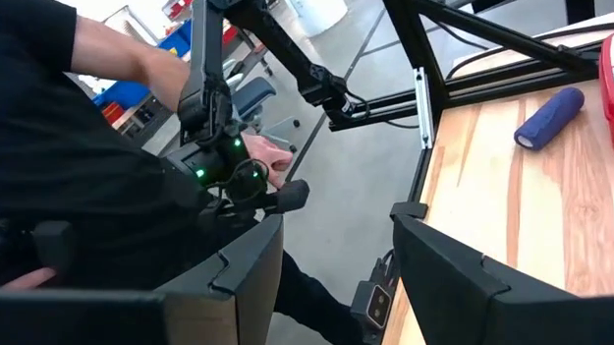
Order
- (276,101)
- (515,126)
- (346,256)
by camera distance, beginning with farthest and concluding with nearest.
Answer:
(276,101), (346,256), (515,126)

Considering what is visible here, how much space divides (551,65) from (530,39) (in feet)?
0.18

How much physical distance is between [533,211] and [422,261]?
42.0 centimetres

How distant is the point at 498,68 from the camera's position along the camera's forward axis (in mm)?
598

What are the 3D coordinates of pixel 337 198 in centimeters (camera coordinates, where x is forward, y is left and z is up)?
(211.3, -20.3, -17.0)

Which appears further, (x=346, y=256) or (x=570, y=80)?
(x=346, y=256)

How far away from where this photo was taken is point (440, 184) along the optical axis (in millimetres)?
525

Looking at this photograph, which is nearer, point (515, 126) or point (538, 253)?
point (538, 253)

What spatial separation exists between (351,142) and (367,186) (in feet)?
1.82

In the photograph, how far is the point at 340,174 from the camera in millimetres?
2270

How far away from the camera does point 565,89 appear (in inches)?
18.35

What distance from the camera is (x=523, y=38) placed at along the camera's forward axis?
1.625 ft

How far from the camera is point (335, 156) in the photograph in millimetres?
2449

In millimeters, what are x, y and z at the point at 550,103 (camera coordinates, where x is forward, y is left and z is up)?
(464, -361, 102)

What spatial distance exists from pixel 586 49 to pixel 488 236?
0.35 metres

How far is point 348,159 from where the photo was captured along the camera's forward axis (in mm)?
2339

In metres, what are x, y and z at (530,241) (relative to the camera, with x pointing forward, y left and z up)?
(0.386, -0.275, -0.085)

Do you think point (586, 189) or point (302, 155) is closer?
point (586, 189)

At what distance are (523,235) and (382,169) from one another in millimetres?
1676

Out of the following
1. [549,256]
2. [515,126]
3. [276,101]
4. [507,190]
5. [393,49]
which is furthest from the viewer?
[276,101]

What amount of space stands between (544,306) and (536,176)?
48.6 cm

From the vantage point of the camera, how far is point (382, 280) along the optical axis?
44.1 cm

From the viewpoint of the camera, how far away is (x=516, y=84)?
1.831 ft
